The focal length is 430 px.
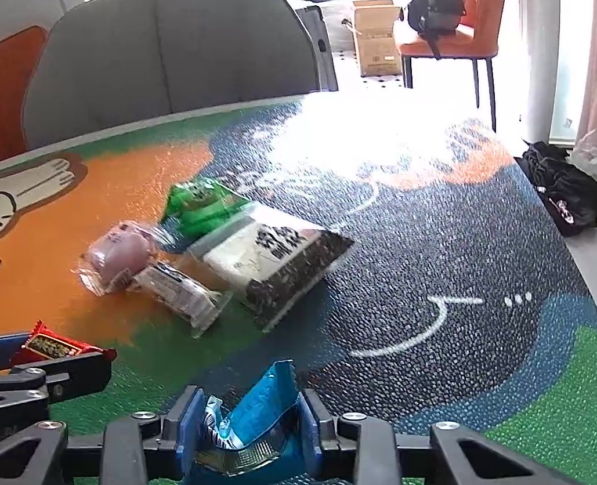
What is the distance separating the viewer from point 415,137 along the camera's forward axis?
0.342 metres

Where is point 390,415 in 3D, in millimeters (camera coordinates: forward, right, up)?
(171, 40, -72)

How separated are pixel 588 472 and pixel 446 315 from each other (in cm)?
10.5

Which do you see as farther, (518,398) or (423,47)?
(423,47)

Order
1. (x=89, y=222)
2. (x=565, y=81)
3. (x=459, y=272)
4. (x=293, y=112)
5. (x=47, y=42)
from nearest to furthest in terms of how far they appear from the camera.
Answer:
(x=459, y=272) < (x=89, y=222) < (x=293, y=112) < (x=47, y=42) < (x=565, y=81)

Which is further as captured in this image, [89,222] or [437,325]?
[89,222]

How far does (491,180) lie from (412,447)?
0.817 feet

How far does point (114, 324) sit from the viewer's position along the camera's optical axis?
0.758 feet

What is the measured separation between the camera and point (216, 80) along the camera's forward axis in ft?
1.945

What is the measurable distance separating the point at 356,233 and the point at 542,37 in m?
1.617

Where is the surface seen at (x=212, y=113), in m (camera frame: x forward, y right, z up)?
(0.441, -0.089, 0.139)

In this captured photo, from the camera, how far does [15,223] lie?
348mm

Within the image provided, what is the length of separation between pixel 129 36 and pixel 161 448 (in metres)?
0.665

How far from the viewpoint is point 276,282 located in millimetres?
205

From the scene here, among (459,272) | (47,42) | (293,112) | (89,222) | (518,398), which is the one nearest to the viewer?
(518,398)

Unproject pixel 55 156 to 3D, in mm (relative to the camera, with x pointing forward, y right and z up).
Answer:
(450, -282, 110)

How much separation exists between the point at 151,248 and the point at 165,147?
0.170 meters

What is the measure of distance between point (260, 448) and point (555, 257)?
20.6cm

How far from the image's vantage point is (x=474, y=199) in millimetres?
272

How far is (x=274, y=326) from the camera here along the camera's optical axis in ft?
0.709

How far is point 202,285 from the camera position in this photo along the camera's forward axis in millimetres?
220

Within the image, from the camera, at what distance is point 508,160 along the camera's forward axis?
304 millimetres

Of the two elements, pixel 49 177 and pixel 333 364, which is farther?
pixel 49 177
